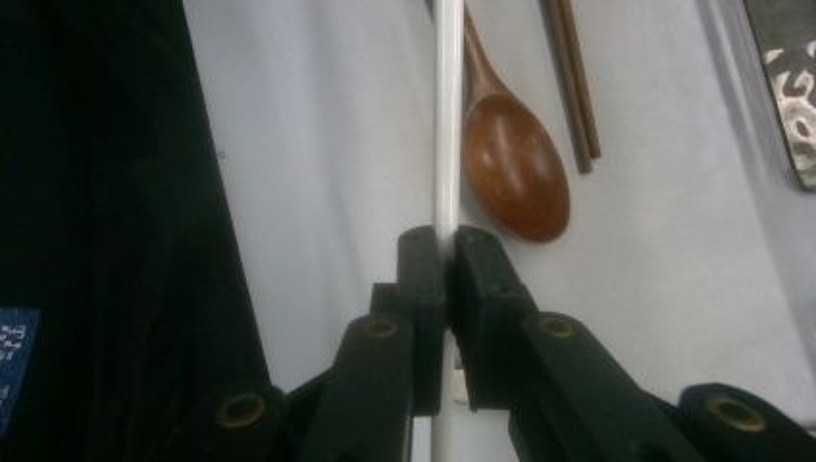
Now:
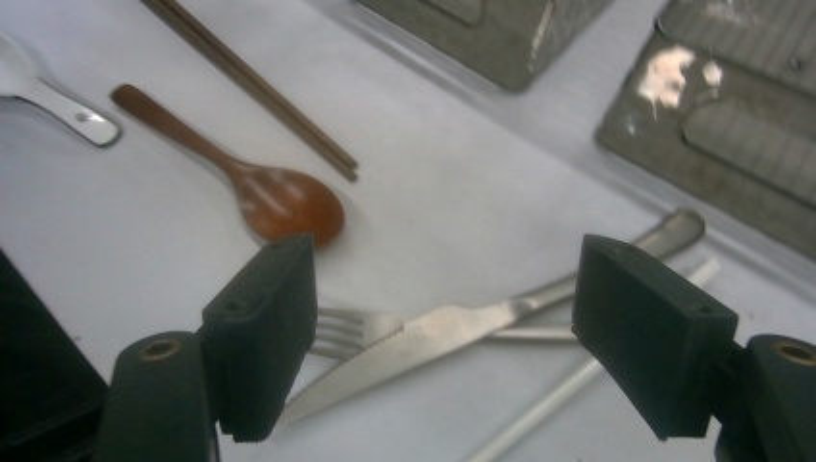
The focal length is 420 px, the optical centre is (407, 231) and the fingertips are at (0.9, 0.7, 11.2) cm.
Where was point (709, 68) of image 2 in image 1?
out of view
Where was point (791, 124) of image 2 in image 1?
out of view
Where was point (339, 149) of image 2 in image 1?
[593, 126]
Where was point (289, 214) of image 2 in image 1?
[523, 193]
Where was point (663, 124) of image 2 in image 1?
out of view
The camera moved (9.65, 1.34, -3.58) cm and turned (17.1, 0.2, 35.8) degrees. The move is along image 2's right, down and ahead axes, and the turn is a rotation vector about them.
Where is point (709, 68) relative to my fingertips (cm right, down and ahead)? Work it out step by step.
Match in image 1: out of view, so can't triangulate
Estimated depth ≈ 17.0 cm
Right of the camera ≈ 12.4 cm
Down from the camera ≈ -6.7 cm
Offset = (right, down, depth) − fingertips = (12.4, -6.7, 17.0) − (0.9, 0.7, 11.2) = (11.5, -7.4, 5.8) cm
Between the fingers? no
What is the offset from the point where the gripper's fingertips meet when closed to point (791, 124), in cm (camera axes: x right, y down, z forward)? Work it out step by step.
Match in image 1: out of view, so can't triangulate
Estimated depth ≈ 16.7 cm
Right of the camera = (x − centre x) × depth ÷ focal length = (791 − 407) × 16.7 ÷ 420 = 15.3 cm
Down from the camera = (y − centre y) × depth ÷ focal length = (124 − 231) × 16.7 ÷ 420 = -4.3 cm
Offset = (right, down, depth) − fingertips = (15.3, -4.3, 16.7) − (0.9, 0.7, 11.2) = (14.4, -5.0, 5.5) cm
Between the fingers? no
